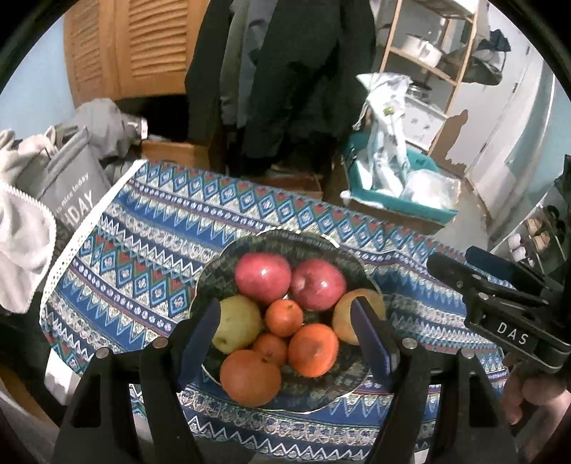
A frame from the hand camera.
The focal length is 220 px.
### how far between the surface at (308, 419) and the surface at (372, 62)
In millimeters, please.
roughly 808 mm

### Tell me how far into the scene the surface at (295, 53) sits, measured from the camera. In millimeters, please.
roughly 332 mm

### What is the depth value of the surface at (356, 275)? In millimeters, please.
roughly 298 mm

### I'd like to know which is nearer the camera: the surface at (308, 419) or the surface at (135, 174).
the surface at (308, 419)

### How far does the camera sit from the surface at (114, 130)? In millimeters, please.
roughly 484 mm

### Along the viewing direction, how far away is the surface at (372, 62)? In millimeters, please.
roughly 440 mm

### Is the surface at (202, 279) less than 600 mm from the camera?
yep

